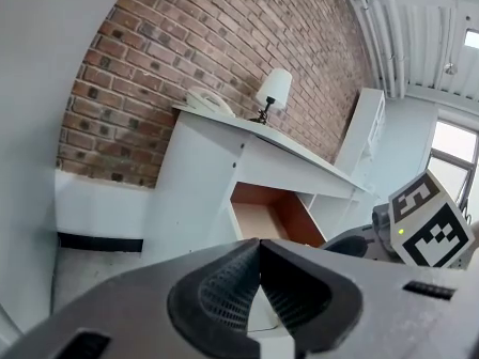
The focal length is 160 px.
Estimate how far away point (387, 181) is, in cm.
212.6
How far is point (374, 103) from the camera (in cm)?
151.0
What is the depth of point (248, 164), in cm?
25.4
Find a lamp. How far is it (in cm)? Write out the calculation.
Position in the image: (273, 95)
Endpoints: (258, 93), (286, 99)
Size in pixels = sqrt((286 - 258)^2 + (99 - 93)^2) = 29 px
Real size ≈ 13.9 cm
Distance = focal length * real size / size in pixels = 160 * 13.9 / 29 = 76.7 cm
